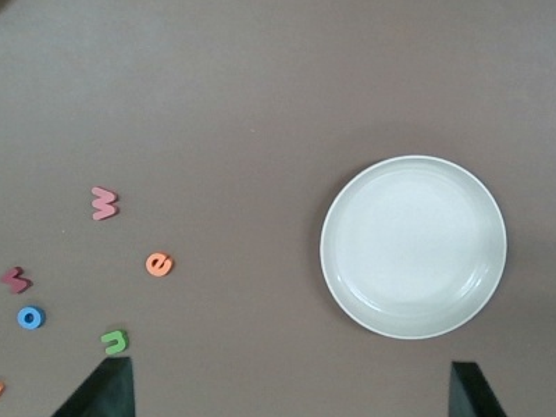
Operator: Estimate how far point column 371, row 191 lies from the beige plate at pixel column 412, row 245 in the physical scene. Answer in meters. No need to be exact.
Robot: 0.08 m
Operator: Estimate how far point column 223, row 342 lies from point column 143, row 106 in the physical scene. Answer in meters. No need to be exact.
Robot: 0.27 m
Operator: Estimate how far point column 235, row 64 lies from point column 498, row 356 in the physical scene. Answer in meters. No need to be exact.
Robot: 0.44 m
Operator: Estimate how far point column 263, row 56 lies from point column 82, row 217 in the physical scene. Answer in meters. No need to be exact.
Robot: 0.26 m
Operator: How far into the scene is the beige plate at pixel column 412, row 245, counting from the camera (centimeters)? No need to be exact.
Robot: 58 cm
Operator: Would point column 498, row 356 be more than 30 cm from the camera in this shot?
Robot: yes
